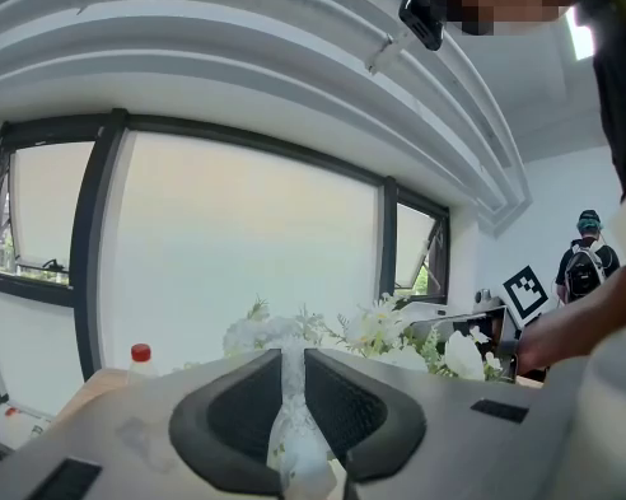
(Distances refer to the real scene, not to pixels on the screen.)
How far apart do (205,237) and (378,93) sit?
1.098 m

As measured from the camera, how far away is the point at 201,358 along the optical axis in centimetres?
75.2

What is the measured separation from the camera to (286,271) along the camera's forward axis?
0.989 m

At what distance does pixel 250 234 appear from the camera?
0.902 meters

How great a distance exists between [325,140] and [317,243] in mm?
554

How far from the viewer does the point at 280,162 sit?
0.988 meters

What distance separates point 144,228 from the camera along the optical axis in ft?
2.161

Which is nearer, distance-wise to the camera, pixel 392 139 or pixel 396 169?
pixel 392 139

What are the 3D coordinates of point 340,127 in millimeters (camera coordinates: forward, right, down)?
(821, 139, -569)

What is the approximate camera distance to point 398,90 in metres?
0.813

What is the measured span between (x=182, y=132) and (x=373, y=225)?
124.2 cm

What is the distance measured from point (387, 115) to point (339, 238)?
75.5cm

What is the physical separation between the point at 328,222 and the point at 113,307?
3.921 feet

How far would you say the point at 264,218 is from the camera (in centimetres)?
93.8

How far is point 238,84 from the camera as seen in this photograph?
0.553m

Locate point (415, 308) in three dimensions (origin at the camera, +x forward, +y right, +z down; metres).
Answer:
(0.903, 0.519, 0.288)

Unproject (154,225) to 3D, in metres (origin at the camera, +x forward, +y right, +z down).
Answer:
(0.682, -0.698, -0.115)

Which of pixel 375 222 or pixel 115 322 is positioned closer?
pixel 115 322

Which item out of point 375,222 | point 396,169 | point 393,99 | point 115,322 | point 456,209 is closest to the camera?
point 115,322

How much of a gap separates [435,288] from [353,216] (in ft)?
3.794

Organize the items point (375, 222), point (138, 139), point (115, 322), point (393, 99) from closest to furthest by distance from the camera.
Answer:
point (115, 322) < point (138, 139) < point (393, 99) < point (375, 222)

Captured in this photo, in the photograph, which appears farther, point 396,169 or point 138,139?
point 396,169

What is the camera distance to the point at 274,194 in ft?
3.173
